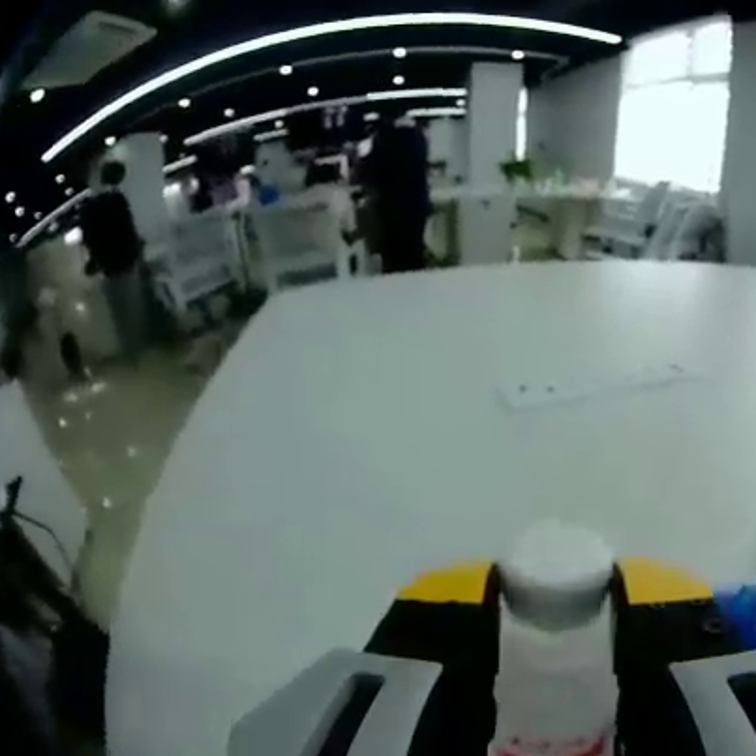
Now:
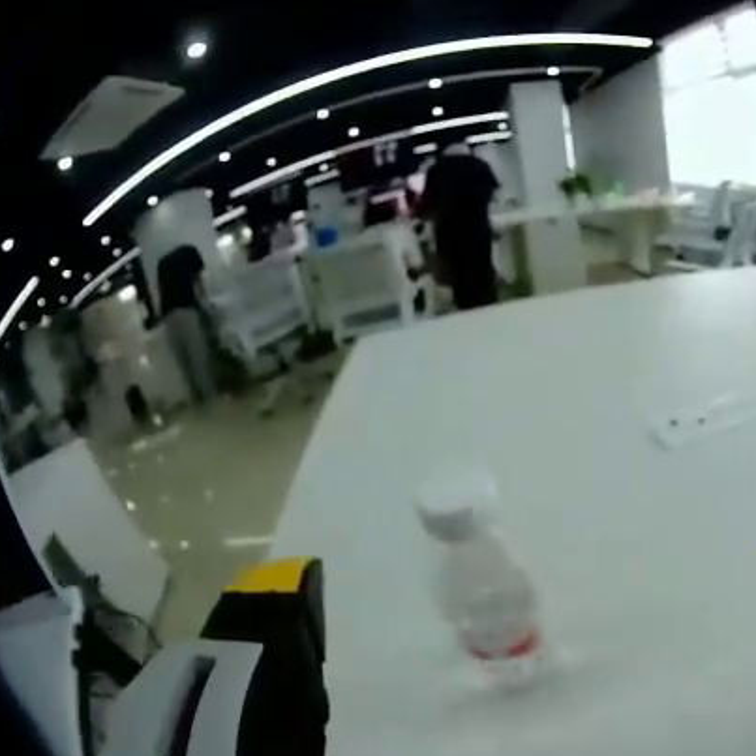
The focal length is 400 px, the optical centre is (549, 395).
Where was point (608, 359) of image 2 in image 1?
[486, 330]
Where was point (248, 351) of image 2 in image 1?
[178, 305]
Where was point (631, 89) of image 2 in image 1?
[591, 81]
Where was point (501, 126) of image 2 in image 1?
[459, 102]
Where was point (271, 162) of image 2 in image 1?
[228, 112]
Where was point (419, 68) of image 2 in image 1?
[387, 35]
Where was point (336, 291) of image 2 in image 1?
[273, 249]
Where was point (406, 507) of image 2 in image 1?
[278, 443]
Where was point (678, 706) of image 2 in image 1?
hidden
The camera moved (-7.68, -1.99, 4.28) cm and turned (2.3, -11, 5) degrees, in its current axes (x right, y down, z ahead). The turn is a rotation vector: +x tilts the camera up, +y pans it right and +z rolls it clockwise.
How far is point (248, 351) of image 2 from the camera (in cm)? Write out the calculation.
In image 1: (178, 305)
Lens distortion: too large to triangulate
Estimated depth: about 190.5 cm
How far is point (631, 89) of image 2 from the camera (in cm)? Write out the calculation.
In image 1: (591, 81)
Lens distortion: too large to triangulate
Estimated depth: about 384.0 cm
